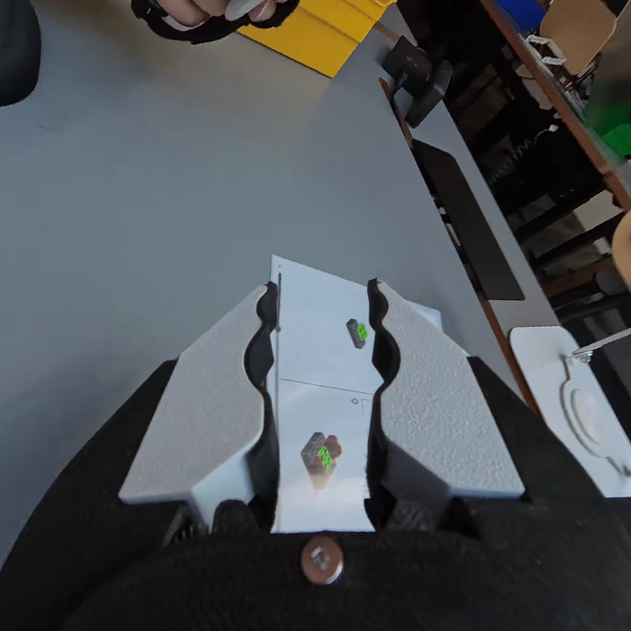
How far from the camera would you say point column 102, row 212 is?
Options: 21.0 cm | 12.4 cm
21.0 cm
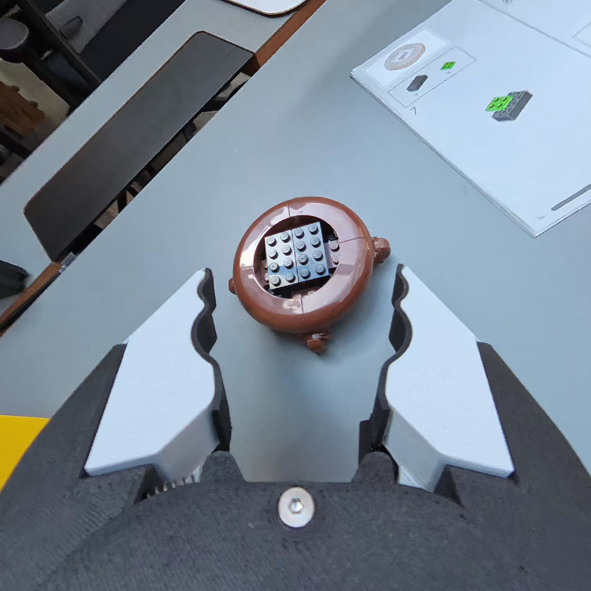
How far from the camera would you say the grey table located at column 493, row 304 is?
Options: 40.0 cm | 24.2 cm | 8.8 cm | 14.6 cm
14.6 cm
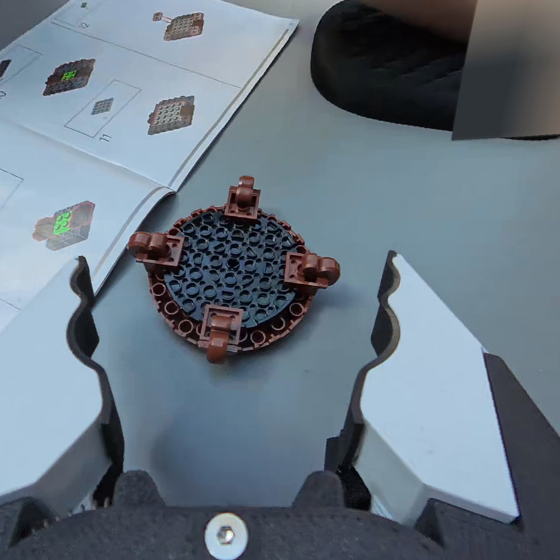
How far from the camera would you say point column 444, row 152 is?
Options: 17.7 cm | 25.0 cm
25.0 cm
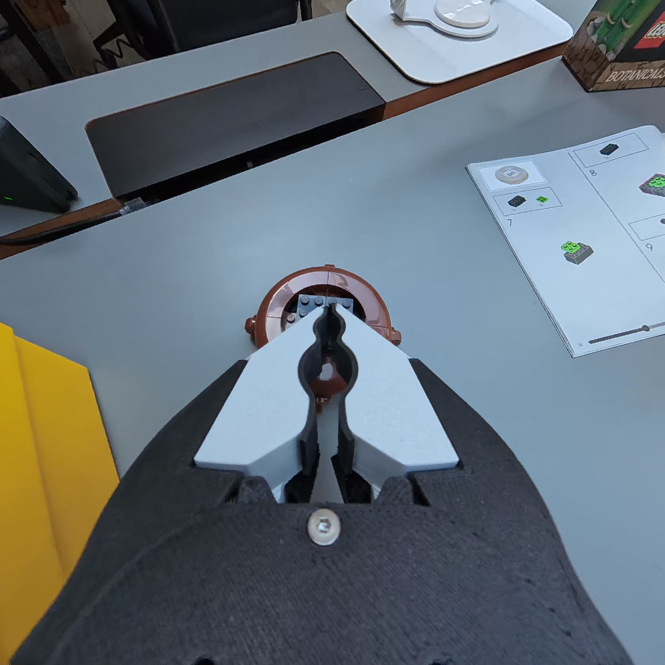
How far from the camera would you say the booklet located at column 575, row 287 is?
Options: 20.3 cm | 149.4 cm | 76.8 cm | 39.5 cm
20.3 cm
